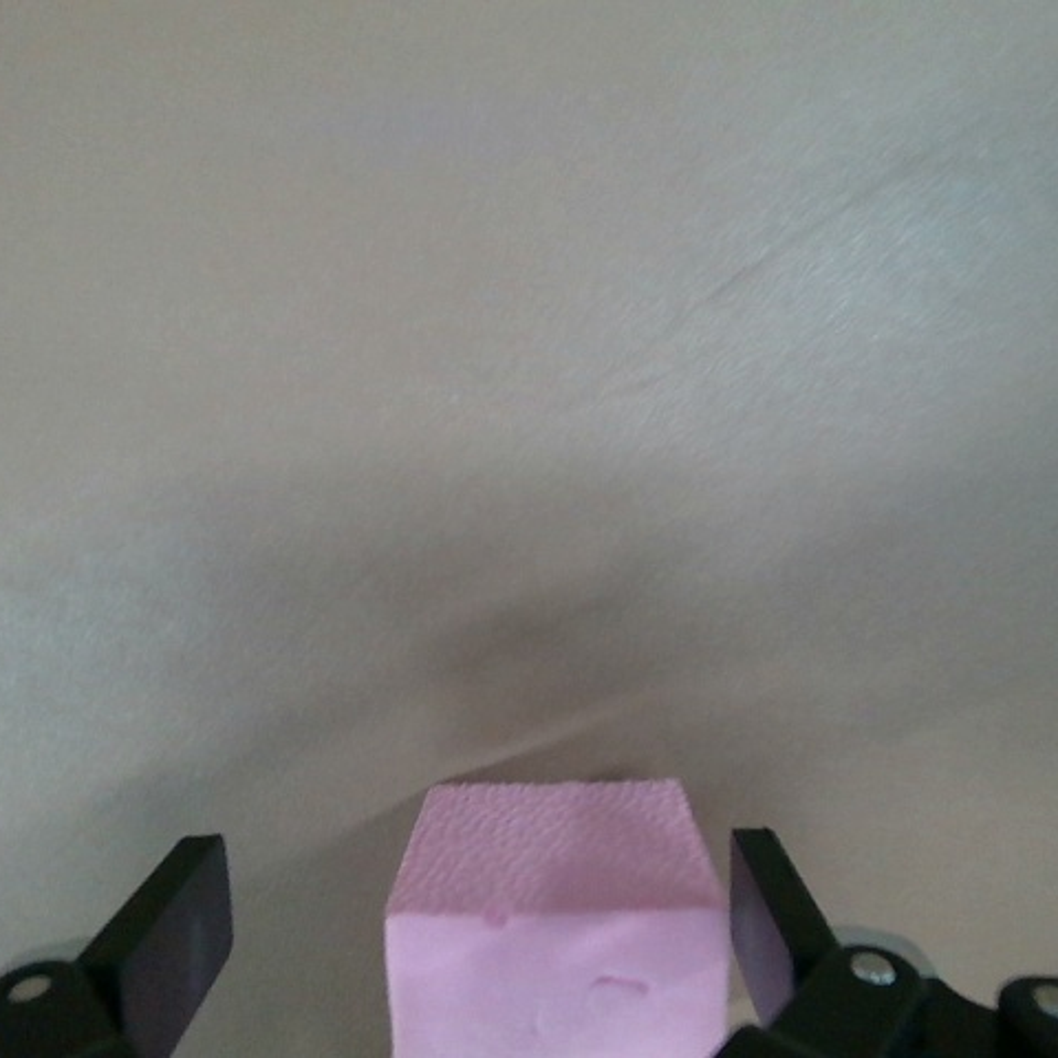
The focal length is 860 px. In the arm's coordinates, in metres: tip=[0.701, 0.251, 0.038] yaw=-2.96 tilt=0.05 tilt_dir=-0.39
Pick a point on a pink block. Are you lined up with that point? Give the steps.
Pink block: pixel (556, 924)
Going straight down, the gripper lands at: (482, 843)
Offset right in the image ≈ 0.015 m
Offset up in the image ≈ -0.006 m
Image right, in the arm's axes = (cos(yaw), sin(yaw)) = (cos(-2.96), sin(-2.96)) = (-0.984, -0.181)
Image up, in the arm's axes = (-sin(yaw), cos(yaw)) = (0.181, -0.984)
Move = offset right × image right + offset up × image up = 0.015 × (-0.984, -0.181) + (-0.006) × (0.181, -0.984) = (-0.016, 0.003) m
Target = tip + move = (0.701, 0.251) + (-0.016, 0.003) = (0.685, 0.254) m
Length of the move = √((-0.016)² + 0.003²) = 0.016 m
Lined up (within 0.02 m)? 0.016 < 0.02, so yes
